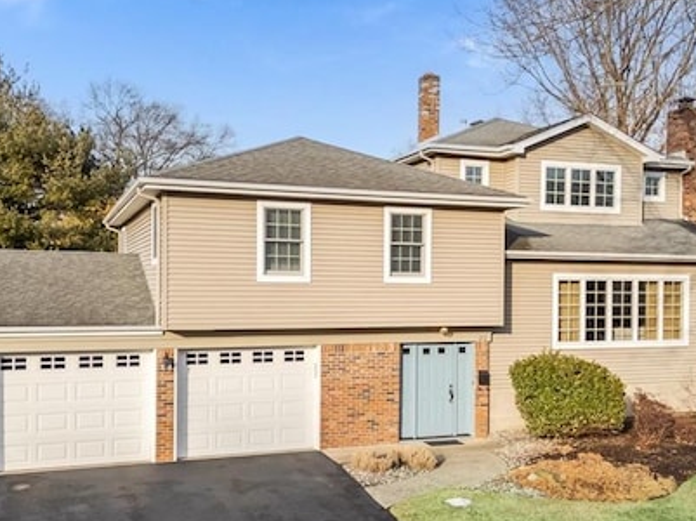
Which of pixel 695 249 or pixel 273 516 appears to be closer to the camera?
pixel 273 516

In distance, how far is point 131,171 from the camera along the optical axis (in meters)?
31.3

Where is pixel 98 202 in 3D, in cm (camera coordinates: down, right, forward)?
(-204, -895, 2810)

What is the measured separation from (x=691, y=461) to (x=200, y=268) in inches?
375

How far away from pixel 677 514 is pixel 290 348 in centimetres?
753

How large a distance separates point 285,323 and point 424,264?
304 centimetres

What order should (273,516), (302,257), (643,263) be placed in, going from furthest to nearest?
(643,263) > (302,257) > (273,516)

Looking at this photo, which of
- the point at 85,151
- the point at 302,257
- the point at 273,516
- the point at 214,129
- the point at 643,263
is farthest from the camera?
the point at 214,129

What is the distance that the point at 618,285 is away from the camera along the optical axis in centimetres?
1726

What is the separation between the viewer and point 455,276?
15.3m

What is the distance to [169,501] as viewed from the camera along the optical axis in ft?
37.9

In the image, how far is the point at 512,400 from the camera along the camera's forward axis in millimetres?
16221

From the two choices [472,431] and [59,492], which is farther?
[472,431]

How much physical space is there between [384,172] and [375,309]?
2.90 m

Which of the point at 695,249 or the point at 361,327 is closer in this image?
the point at 361,327

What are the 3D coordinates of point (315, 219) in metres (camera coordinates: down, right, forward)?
(-0.75, -0.61, 14.43)

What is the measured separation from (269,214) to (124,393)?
4.22m

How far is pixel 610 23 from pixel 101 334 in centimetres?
2196

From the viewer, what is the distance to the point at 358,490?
470 inches

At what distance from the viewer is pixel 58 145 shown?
27918mm

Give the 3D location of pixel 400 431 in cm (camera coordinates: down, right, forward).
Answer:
(350, 107, 1536)

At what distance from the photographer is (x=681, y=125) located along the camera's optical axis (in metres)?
22.0

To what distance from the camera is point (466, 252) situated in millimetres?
15448
